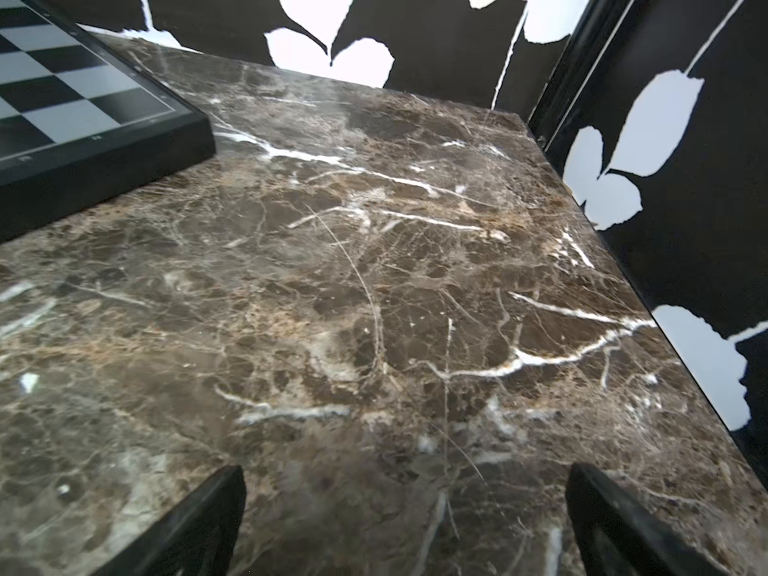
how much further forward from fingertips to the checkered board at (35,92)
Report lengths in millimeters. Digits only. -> 154
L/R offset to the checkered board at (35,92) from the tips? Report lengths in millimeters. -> left 215
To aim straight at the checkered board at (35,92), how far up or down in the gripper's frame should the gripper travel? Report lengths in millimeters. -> up 102
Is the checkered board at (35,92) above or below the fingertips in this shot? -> above
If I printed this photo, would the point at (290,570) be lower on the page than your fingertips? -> yes
